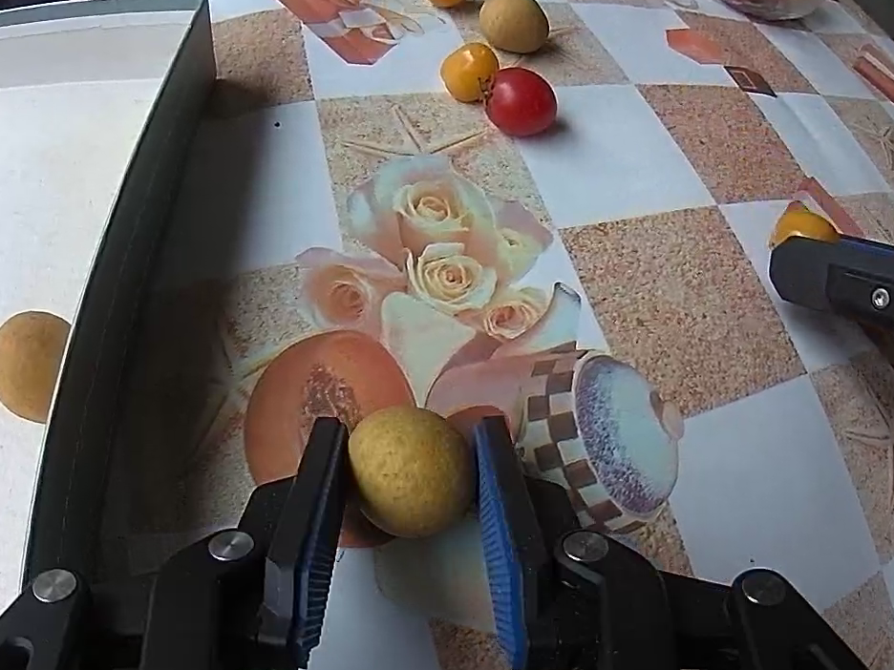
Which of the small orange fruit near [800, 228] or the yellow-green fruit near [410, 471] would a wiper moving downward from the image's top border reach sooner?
the small orange fruit
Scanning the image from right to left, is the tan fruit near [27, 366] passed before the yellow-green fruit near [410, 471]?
no
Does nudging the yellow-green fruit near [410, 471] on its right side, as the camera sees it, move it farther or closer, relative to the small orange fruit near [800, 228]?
farther
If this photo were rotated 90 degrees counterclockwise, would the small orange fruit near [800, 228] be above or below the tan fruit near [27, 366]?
above
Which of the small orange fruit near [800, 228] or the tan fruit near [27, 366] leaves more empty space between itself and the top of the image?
the tan fruit
